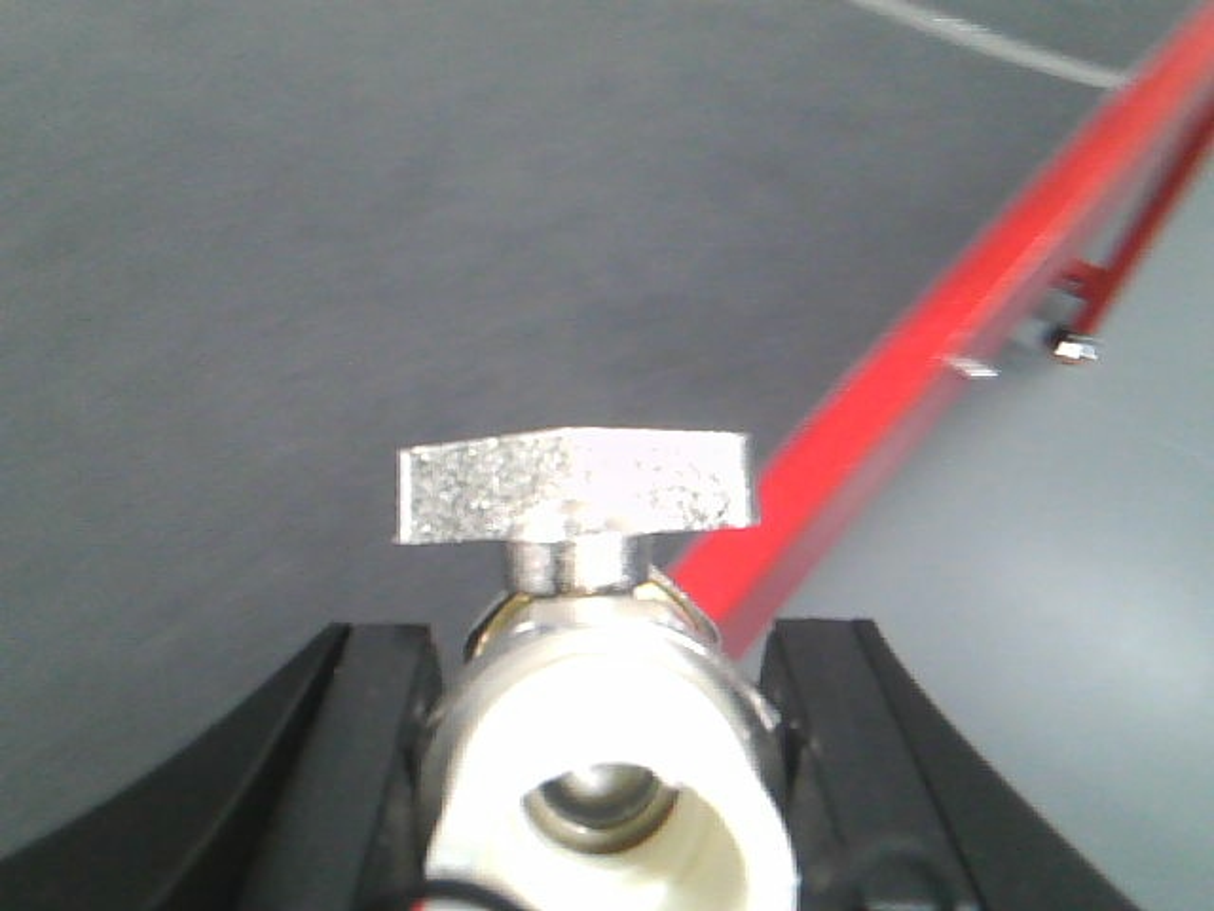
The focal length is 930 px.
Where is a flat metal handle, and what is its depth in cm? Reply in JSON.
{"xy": [571, 486], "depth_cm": 10.7}
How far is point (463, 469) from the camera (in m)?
0.114
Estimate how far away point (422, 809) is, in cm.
9.3
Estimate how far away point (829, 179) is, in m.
0.609
